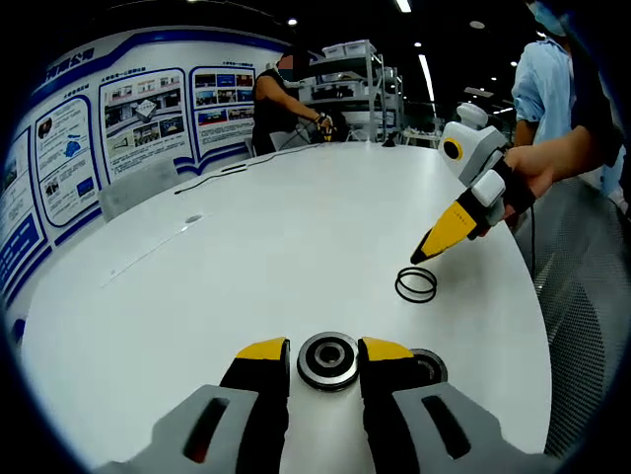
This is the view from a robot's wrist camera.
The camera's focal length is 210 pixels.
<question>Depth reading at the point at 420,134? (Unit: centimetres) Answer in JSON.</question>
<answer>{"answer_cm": 419.2}</answer>
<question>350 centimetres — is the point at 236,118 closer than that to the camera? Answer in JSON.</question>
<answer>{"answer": true}</answer>
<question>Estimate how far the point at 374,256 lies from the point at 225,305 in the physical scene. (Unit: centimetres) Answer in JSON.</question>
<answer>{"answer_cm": 17.4}</answer>
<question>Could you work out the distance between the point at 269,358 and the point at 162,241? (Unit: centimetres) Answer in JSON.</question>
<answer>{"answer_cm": 36.8}</answer>
